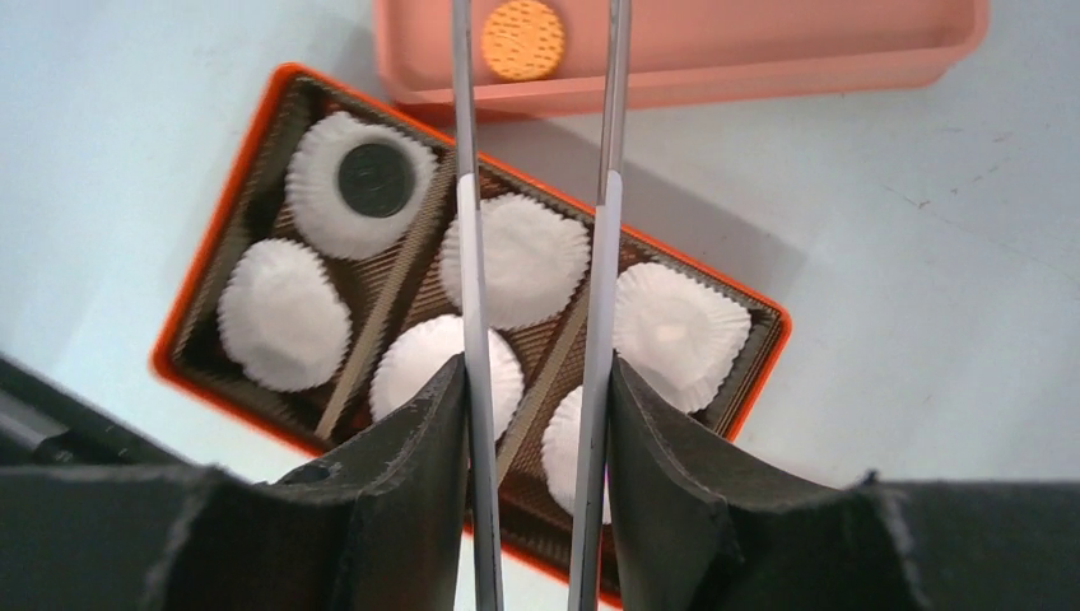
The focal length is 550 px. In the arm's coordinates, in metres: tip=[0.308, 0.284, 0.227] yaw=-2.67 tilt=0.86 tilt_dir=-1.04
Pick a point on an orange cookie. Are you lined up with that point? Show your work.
Orange cookie: pixel (522, 43)
Spot straight below the gripper: (559, 322)
Gap right in the picture ≈ -0.022 m
Gap up in the picture ≈ 0.163 m
Picture right, in the arm's axes = (cos(yaw), sin(yaw)) = (cos(-2.67), sin(-2.67)) = (-0.891, -0.454)
Picture up, in the arm's axes = (-sin(yaw), cos(yaw)) = (0.454, -0.891)
Move = gap right × picture right + gap up × picture up = -0.022 × (-0.891, -0.454) + 0.163 × (0.454, -0.891) = (0.094, -0.135) m
New position = tip + move = (0.308, 0.284) + (0.094, -0.135) = (0.402, 0.149) m
Length of the move = √(0.094² + (-0.135)²) = 0.165 m
Lined up (within 0.02 m)? 0.165 ≥ 0.02, so no
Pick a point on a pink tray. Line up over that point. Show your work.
Pink tray: pixel (717, 50)
Spot straight below the gripper: (559, 322)
Gap right in the picture ≈ 0.095 m
Gap up in the picture ≈ 0.166 m
Picture right, in the arm's axes = (cos(yaw), sin(yaw)) = (cos(-2.67), sin(-2.67)) = (-0.891, -0.454)
Picture up, in the arm's axes = (-sin(yaw), cos(yaw)) = (0.454, -0.891)
Move = gap right × picture right + gap up × picture up = 0.095 × (-0.891, -0.454) + 0.166 × (0.454, -0.891) = (-0.009, -0.191) m
New position = tip + move = (0.308, 0.284) + (-0.009, -0.191) = (0.299, 0.093) m
Length of the move = √((-0.009)² + (-0.191)²) = 0.191 m
Lined up already (within 0.02 m)? 0.191 ≥ 0.02, so no
